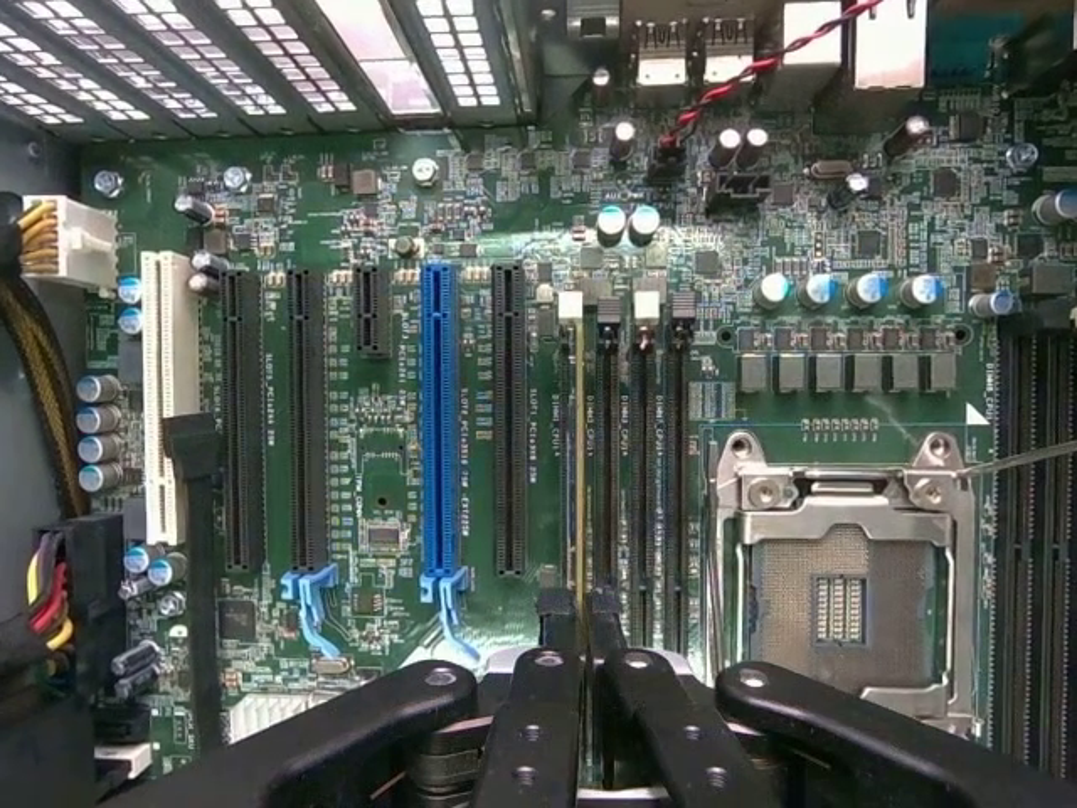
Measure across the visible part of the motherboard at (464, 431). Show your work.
Actual span ≈ 26.5 cm
Edges: (116, 445), (997, 412)
Span in the image = √((997 − 116)² + (445 − 412)²) = 882 px
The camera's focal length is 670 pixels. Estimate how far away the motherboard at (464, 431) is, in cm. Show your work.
Distance = focal length × actual span / span in the image = 670 × 26.5 / 882 = 20.1 cm
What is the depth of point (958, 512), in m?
0.187
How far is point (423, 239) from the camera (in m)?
0.198
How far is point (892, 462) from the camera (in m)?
0.190
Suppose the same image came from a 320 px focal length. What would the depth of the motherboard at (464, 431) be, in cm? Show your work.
Distance = focal length × actual span / span in the image = 320 × 26.5 / 882 = 9.6 cm
